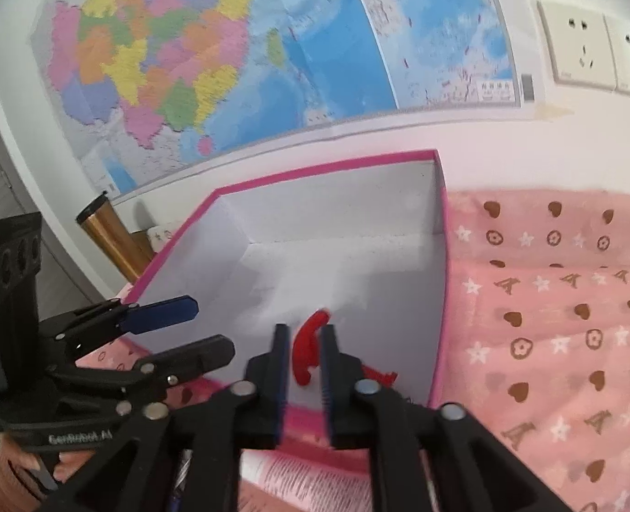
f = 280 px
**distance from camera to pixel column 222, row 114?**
32.8 cm

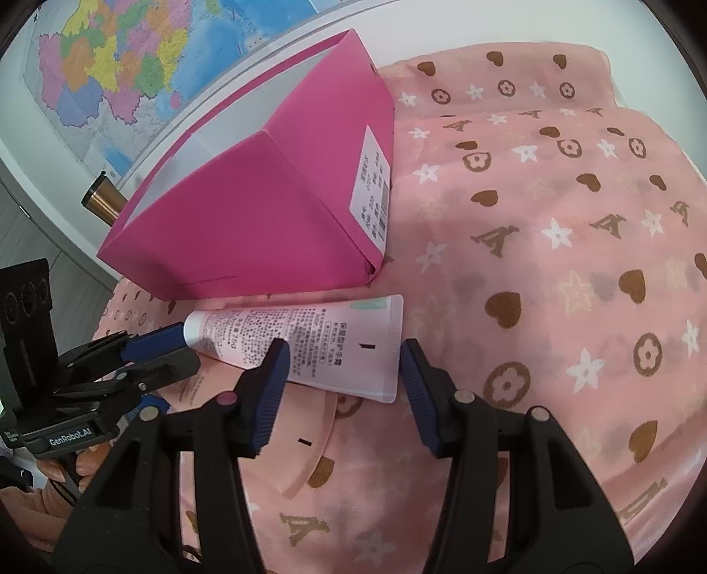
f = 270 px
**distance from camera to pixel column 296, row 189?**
9.9 cm

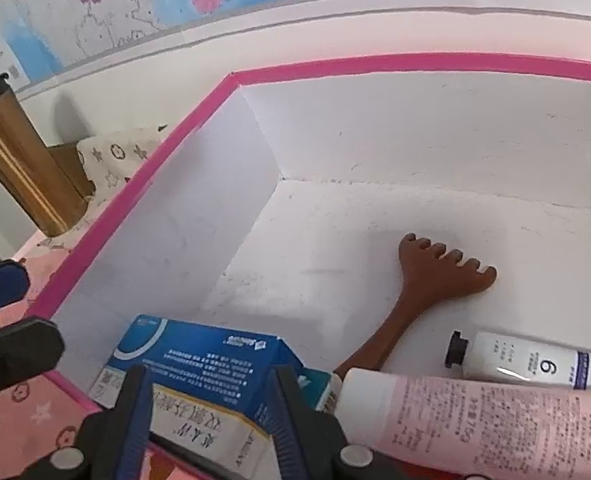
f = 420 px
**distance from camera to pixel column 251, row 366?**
17.0 cm

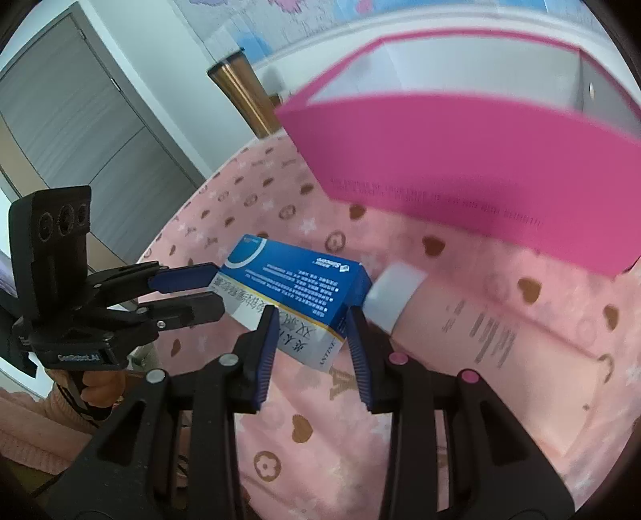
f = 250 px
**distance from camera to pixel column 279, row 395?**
14.5 cm

